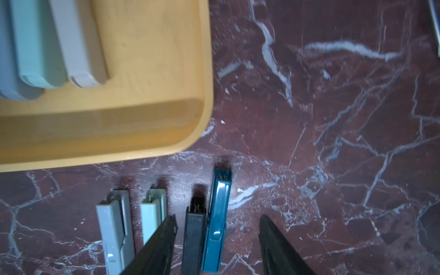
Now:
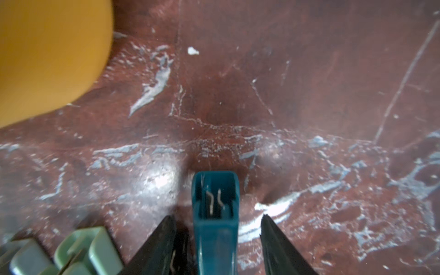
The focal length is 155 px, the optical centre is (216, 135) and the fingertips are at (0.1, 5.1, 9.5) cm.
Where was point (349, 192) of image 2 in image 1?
[279, 189]
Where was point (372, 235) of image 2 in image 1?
[291, 215]
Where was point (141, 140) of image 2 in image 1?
[195, 150]
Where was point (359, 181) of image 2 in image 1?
[283, 184]
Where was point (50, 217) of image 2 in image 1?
[140, 180]
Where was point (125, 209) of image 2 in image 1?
[177, 181]
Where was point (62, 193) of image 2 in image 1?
[152, 168]
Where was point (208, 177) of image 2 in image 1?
[220, 170]
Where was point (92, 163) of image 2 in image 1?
[171, 156]
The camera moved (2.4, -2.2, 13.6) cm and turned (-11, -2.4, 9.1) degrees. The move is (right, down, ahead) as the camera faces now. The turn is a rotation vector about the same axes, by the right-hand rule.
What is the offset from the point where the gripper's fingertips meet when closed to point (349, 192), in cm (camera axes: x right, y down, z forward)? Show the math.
In image 1: (279, 189)
Lens distortion: small
Without the rotation = (279, 189) rotated by (11, 2.4, -9.1) degrees = (289, 147)
Parallax in x = 289 - 349 = -60 px
Pixels from centre = 289 - 216 = 73 px
Depth = (focal length * move right - pixels from centre * move ahead) / parallax = (155 * 2.4 - 73 * 13.6) / (-60) = (372 - 992.8) / (-60) = -620.8 / (-60) = 10.3 cm
Right of the camera ~ 8.9 cm
Down from the camera ~ 3.6 cm
From the fingertips = (right, down, depth) - fingertips = (8.9, 3.6, 10.3) - (0.1, 5.1, 9.5) = (8.8, -1.5, 0.8) cm
Between the fingers? no
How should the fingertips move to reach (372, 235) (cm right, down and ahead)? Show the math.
In image 1: (291, 215)
Lens distortion: small
Without the rotation = (291, 215) rotated by (11, 2.4, -9.1) degrees = (303, 169)
Parallax in x = 303 - 372 = -69 px
Pixels from centre = 303 - 216 = 87 px
Depth = (focal length * move right - pixels from centre * move ahead) / parallax = (155 * 2.4 - 87 * 13.6) / (-69) = (372 - 1183.2) / (-69) = -811.2 / (-69) = 11.8 cm
Right of the camera ~ 11.9 cm
Down from the camera ~ 7.2 cm
From the fingertips = (right, down, depth) - fingertips = (11.9, 7.2, 11.8) - (0.1, 5.1, 9.5) = (11.8, 2.1, 2.3) cm
Between the fingers? no
